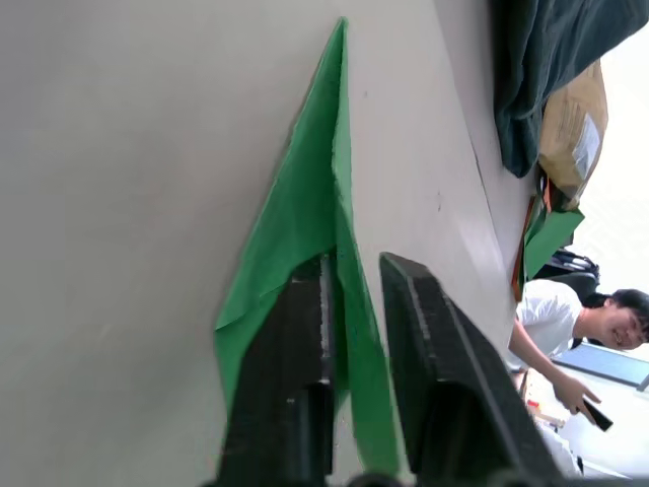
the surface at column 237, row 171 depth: 9.4 centimetres
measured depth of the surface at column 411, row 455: 6.7 centimetres
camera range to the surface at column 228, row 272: 9.4 centimetres
